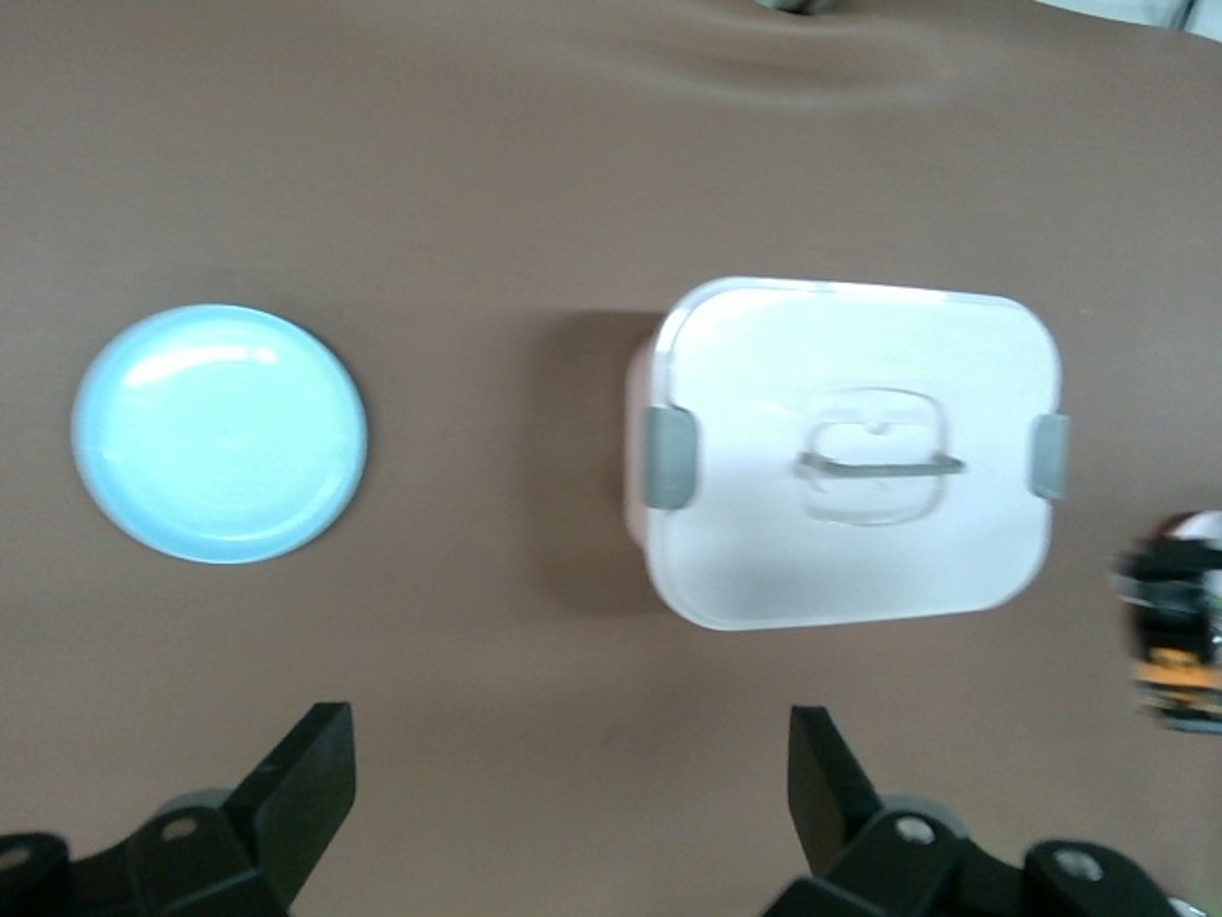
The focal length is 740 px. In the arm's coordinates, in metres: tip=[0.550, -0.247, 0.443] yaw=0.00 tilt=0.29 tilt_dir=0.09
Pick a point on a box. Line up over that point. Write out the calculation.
Box: pixel (841, 566)
Spot straight below the gripper: (444, 513)
Error right in the image ≈ 0.265 m
Error up in the image ≈ -0.033 m
Image right, in the arm's axes = (cos(yaw), sin(yaw)) = (cos(0.00), sin(0.00)) = (1.000, 0.000)
Image up, in the arm's axes = (-sin(yaw), cos(yaw)) = (0.000, 1.000)
Move = error right × image right + error up × image up = 0.265 × (1.000, 0.000) + (-0.033) × (0.000, 1.000) = (0.265, -0.033) m
Target = tip + move = (0.550, -0.247) + (0.265, -0.033) = (0.815, -0.280) m
Distance to move = √(0.265² + (-0.033)²) = 0.267 m
Lined up before moving (within 0.02 m)? 0.267 ≥ 0.02, so no
